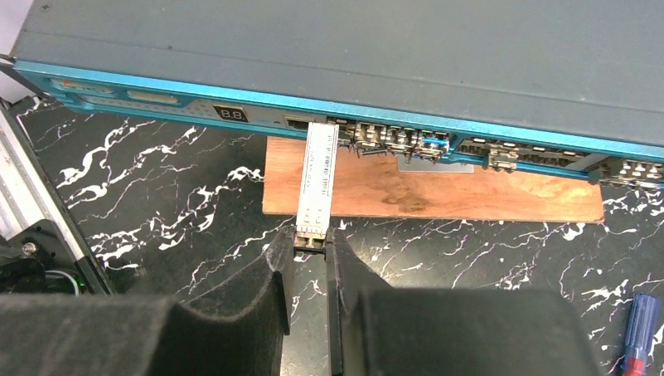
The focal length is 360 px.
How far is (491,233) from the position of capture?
0.462m

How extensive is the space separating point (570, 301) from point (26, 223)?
2.289ft

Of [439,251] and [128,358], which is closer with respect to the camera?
[128,358]

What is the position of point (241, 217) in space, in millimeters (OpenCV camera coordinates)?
(-116, 38, 459)

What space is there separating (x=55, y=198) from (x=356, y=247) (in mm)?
396

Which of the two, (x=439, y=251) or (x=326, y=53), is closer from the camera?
(x=326, y=53)

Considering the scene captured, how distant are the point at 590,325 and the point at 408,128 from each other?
43.9cm

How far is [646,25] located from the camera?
0.168 meters

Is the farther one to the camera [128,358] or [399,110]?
[399,110]

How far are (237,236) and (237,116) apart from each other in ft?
0.955

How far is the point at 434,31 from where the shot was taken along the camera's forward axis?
0.168m

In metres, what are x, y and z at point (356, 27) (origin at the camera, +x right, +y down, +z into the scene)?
(0.012, -0.075, 0.168)

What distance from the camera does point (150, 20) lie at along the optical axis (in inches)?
6.69

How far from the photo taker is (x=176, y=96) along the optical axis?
0.166 metres

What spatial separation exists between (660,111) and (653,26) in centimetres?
4.4

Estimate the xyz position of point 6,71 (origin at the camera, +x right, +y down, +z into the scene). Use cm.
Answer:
(-16.5, -5.9, 18.0)

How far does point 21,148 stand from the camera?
47.7 centimetres

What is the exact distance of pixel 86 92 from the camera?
0.584 ft

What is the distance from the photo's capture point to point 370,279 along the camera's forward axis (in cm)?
8.9

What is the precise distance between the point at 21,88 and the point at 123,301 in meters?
0.645

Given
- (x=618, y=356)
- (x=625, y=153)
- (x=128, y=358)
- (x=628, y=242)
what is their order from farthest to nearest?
1. (x=628, y=242)
2. (x=618, y=356)
3. (x=625, y=153)
4. (x=128, y=358)

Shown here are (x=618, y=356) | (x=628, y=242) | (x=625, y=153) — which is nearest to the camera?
(x=625, y=153)

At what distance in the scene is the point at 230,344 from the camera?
0.162ft
